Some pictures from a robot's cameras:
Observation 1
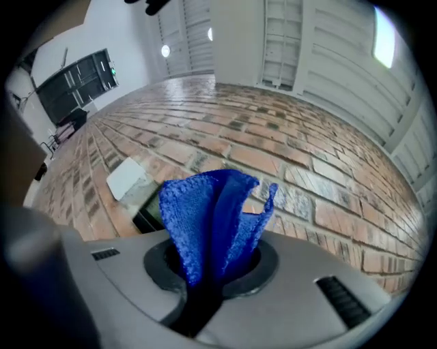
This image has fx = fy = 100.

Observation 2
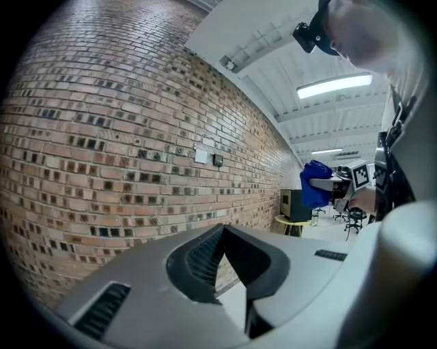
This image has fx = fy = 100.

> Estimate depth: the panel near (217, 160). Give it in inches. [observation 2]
The z-distance from the camera to the panel near (217, 160) is 31 inches.
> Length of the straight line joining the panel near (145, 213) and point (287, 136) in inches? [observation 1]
As the crow flies, the panel near (145, 213) to point (287, 136) is 15 inches.
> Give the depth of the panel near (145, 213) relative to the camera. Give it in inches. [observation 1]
The distance from the camera to the panel near (145, 213) is 5 inches.
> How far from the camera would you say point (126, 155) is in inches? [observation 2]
Point (126, 155) sits 16 inches from the camera.
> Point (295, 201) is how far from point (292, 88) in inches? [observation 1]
The distance of point (292, 88) from point (295, 201) is about 46 inches.
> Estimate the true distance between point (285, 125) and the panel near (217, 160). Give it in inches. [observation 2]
The distance separating point (285, 125) and the panel near (217, 160) is roughly 106 inches.
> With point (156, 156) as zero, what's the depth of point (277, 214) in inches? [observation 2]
How much farther point (277, 214) is than point (156, 156) from the camera: 51 inches.
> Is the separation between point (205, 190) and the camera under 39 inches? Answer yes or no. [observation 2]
yes
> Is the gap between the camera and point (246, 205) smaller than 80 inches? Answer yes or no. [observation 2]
yes
